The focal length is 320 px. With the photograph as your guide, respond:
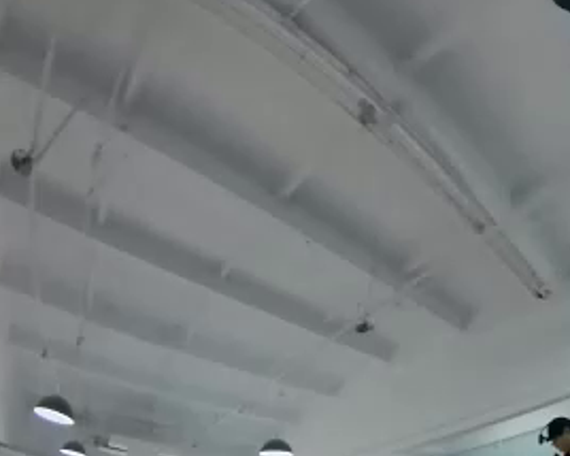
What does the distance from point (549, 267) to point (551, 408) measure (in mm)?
2229

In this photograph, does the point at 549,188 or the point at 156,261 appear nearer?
the point at 549,188

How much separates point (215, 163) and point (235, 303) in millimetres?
1914

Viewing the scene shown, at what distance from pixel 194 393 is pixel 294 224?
422.7 centimetres

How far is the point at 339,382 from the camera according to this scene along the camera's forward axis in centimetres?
526.4

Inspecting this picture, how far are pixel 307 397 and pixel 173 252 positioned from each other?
3622 mm

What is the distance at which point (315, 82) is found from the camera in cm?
213.6

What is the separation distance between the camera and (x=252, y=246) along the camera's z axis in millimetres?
3607

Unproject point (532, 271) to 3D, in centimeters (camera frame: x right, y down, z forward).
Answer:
(244.3, 29.1, 260.8)

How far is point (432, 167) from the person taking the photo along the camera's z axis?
2.25m

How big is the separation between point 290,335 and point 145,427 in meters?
4.12

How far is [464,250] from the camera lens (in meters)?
2.97

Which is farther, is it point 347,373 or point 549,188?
point 347,373

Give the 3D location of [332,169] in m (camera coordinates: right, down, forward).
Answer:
(0.377, -0.492, 2.822)

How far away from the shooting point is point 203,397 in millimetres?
5587

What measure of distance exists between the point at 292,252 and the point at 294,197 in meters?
0.70

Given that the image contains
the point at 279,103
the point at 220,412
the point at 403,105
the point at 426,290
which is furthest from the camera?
the point at 220,412

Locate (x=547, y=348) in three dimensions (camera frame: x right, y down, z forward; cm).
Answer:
(270.8, 113.3, 243.6)

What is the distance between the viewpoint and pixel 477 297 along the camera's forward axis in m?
3.38

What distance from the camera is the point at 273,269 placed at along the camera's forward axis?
3794 mm

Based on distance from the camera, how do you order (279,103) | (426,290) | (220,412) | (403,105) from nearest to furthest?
(403,105)
(279,103)
(426,290)
(220,412)

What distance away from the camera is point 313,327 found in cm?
414.8
